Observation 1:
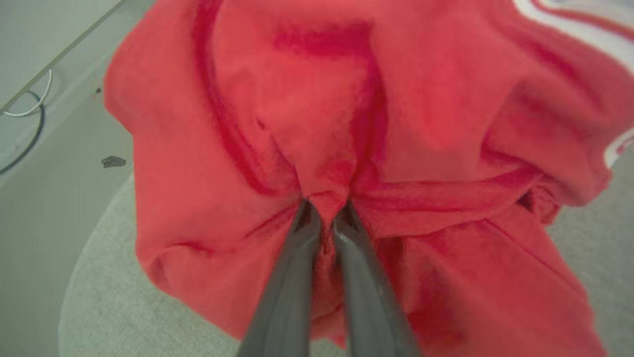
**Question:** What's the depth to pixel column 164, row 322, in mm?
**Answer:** 125 mm

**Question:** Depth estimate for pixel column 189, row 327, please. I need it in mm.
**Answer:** 125 mm

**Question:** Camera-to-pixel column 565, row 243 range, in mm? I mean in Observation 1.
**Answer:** 124 mm

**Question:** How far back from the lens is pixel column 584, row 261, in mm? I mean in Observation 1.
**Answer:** 122 mm

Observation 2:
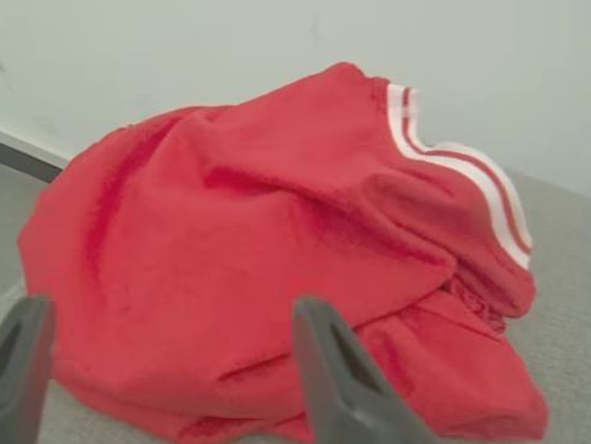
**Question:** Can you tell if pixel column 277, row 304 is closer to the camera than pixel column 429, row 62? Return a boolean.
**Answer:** true

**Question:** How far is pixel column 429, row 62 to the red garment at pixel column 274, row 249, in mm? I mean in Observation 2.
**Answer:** 497 mm

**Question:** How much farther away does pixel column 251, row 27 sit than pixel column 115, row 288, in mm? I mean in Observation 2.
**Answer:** 486 mm

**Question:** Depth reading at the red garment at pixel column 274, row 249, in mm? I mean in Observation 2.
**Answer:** 239 mm

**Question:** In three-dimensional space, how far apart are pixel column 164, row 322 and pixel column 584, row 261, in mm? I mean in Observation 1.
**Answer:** 229 mm

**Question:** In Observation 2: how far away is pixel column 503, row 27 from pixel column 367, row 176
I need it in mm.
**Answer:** 454 mm

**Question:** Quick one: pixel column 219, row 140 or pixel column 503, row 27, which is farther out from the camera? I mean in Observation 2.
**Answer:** pixel column 503, row 27

